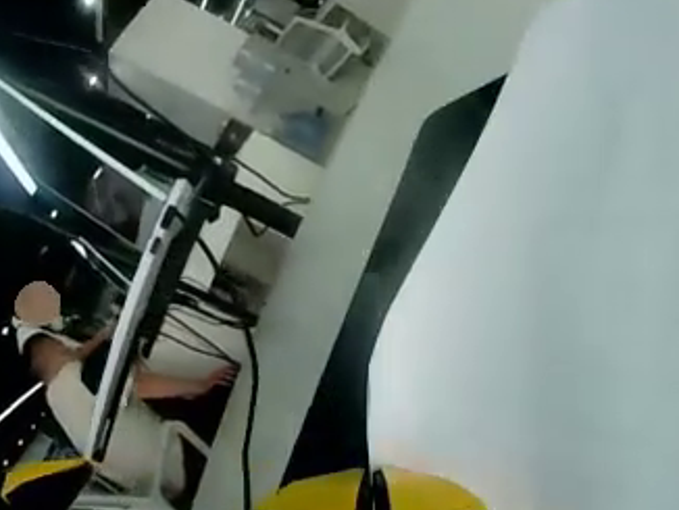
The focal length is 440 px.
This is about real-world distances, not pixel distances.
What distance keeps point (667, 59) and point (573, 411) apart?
13.4 centimetres

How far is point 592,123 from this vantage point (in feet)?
0.438

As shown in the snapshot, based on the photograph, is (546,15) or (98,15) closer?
(546,15)

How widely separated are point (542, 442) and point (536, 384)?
0.056 feet

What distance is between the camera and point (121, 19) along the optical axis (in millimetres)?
3805

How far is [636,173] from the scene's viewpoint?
108mm

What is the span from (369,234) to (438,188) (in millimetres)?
68

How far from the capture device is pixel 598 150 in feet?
0.412

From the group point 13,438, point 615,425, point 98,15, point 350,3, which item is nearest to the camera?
point 615,425

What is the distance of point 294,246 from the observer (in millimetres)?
439

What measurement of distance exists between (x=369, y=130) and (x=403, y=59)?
0.105 m

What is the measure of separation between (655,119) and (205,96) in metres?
4.275

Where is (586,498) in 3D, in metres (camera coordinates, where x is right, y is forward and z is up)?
(0.059, 0.081, -0.058)

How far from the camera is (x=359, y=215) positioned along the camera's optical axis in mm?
321

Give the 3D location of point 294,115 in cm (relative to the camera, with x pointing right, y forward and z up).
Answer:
(-41.8, 389.8, 128.5)

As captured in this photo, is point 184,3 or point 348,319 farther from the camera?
point 184,3

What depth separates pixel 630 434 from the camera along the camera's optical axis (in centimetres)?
7.9

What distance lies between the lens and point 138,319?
0.366 meters

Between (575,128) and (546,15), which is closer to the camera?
(575,128)

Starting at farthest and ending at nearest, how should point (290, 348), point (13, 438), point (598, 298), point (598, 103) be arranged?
point (13, 438) > point (290, 348) > point (598, 103) > point (598, 298)

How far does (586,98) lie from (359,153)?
0.889 ft

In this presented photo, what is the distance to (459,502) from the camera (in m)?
0.084

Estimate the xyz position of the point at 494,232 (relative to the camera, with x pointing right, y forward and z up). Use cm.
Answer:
(5.8, 15.9, 0.9)
